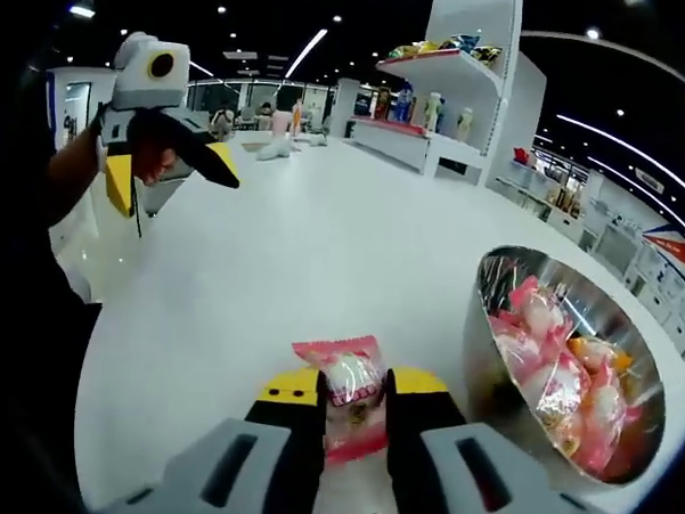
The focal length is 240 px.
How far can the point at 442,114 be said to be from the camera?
3.192 feet

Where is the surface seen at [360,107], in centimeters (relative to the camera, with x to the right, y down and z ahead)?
(52.6, -481.6, 668.9)

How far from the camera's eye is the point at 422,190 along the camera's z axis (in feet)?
1.995

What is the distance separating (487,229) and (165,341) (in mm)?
560

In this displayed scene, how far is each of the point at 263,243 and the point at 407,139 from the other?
2.706 ft

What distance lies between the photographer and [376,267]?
26.7 cm

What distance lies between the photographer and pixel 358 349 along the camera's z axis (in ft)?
0.396

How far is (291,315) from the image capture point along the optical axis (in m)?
0.189

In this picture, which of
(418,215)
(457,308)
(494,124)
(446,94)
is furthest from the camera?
(446,94)

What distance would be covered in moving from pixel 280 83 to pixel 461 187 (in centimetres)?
717.9

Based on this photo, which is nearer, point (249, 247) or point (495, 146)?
point (249, 247)

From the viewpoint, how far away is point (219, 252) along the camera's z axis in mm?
241

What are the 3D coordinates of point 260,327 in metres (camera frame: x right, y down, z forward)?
(-0.063, 0.054, 0.172)

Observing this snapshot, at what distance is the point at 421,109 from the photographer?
0.902m

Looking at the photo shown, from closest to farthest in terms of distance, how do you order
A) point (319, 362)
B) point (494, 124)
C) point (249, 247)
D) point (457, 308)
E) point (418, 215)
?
point (319, 362)
point (457, 308)
point (249, 247)
point (418, 215)
point (494, 124)

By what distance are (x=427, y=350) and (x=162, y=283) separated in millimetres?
247

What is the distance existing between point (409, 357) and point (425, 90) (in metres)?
1.387

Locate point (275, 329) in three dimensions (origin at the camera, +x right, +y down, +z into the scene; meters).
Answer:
(-0.052, 0.055, 0.173)

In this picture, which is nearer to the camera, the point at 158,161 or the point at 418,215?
the point at 158,161

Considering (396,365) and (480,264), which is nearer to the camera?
(480,264)

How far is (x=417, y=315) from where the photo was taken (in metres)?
0.210

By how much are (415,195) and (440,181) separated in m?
0.318

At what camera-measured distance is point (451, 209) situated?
0.519m
